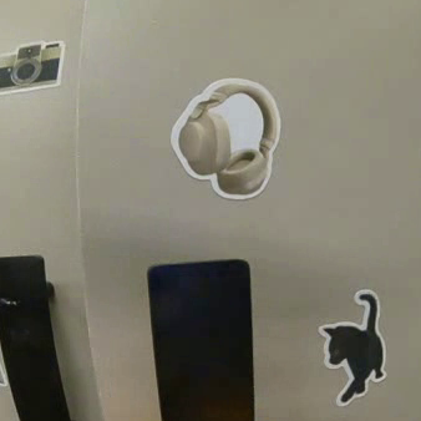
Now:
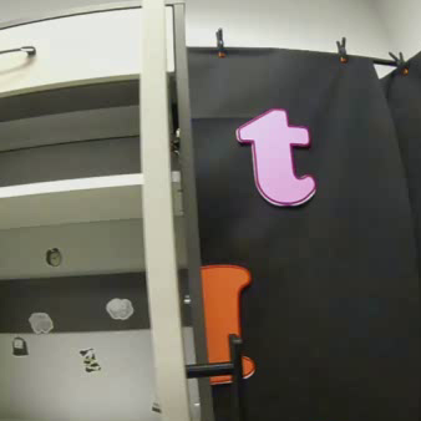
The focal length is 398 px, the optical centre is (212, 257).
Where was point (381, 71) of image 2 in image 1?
out of view
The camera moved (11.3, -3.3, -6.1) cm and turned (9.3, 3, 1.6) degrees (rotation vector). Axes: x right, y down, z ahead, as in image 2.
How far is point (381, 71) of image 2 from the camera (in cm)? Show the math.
Same point in image 1: out of view, so can't triangulate
Estimated depth ≈ 46.0 cm
